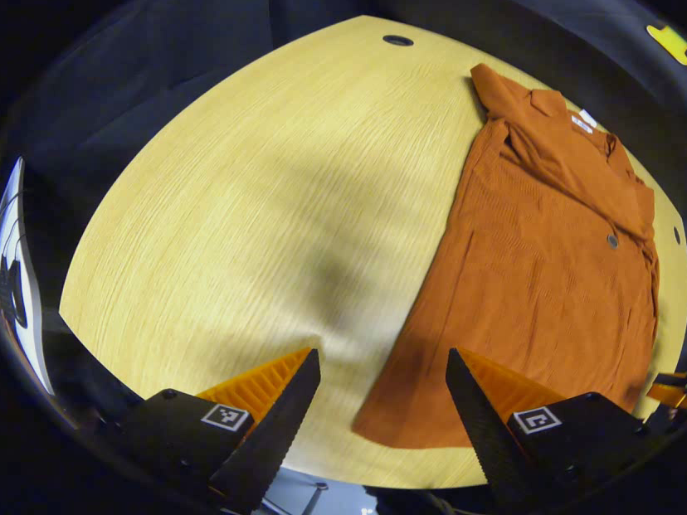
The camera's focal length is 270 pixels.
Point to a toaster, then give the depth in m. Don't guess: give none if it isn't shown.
none
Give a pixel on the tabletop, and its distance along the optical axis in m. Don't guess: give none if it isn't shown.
(234, 219), 0.220 meters
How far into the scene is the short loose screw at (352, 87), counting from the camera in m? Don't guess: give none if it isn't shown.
none
